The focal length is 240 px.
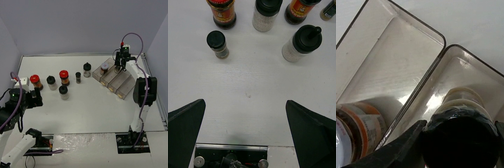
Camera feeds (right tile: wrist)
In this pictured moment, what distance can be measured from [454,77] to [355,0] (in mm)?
137

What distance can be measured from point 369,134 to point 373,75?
77 mm

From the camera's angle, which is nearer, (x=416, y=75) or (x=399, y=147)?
(x=399, y=147)

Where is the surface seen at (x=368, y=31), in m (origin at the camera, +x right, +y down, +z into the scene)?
(-0.054, -0.057, 0.270)

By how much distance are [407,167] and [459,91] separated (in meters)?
0.123

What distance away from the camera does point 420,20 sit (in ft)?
0.825

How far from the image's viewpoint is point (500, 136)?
113mm

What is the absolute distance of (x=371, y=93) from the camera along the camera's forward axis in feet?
0.887

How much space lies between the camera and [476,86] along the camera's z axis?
25.0 cm

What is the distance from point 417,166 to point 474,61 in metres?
0.161

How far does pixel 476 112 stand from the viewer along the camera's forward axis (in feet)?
0.388

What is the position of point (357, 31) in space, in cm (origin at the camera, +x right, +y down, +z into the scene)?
(-6.6, -5.7, 27.4)

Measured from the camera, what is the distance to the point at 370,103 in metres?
0.270

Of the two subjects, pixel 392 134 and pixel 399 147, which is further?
pixel 392 134

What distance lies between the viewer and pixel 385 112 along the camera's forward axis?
267mm

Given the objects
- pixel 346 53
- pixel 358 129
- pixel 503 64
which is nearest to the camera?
pixel 358 129

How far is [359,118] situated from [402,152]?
125 millimetres

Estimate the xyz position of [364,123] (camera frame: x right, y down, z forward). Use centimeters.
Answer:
(-4.7, 3.4, 21.3)

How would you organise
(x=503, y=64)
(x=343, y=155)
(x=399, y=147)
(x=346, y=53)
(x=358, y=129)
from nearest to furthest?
(x=399, y=147), (x=343, y=155), (x=358, y=129), (x=503, y=64), (x=346, y=53)

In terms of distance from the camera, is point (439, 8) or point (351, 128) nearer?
point (351, 128)

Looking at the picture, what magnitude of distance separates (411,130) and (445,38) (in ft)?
0.449

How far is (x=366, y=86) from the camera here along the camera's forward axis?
0.272 m

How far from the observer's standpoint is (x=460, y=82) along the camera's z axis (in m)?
0.254
